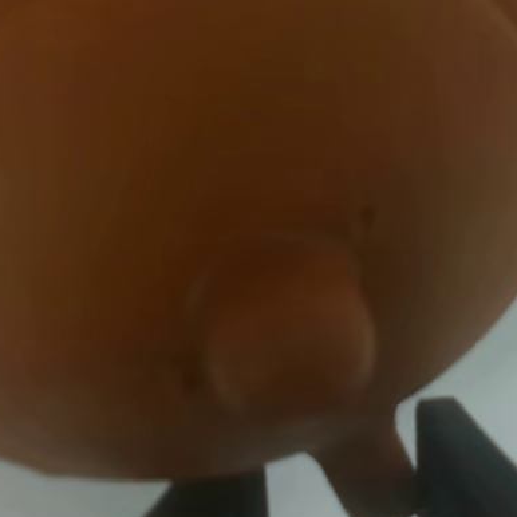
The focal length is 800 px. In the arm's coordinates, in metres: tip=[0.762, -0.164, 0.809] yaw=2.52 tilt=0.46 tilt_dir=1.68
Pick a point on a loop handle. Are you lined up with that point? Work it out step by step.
Loop handle: at (364, 488)
Where the gripper would land: (332, 445)
Error right in the image ≈ 0.000 m
Error up in the image ≈ 0.007 m (measured parallel to the ground, though from here the point appears below the landing spot)
Image right, in the arm's axes = (cos(yaw), sin(yaw)) = (cos(2.52), sin(2.52)) = (-0.813, 0.582)
Image up, in the arm's axes = (-sin(yaw), cos(yaw)) = (-0.582, -0.813)
Move = error right * image right + error up * image up = 0.000 * (-0.813, 0.582) + 0.007 * (-0.582, -0.813) = (-0.004, -0.006) m
Goal = tip + move = (0.762, -0.164) + (-0.004, -0.006) = (0.758, -0.170) m
Distance to move = sqrt((-0.004)^2 + (-0.006)^2) = 0.007 m
Lined up (within 0.02 m)? 0.007 < 0.02, so yes
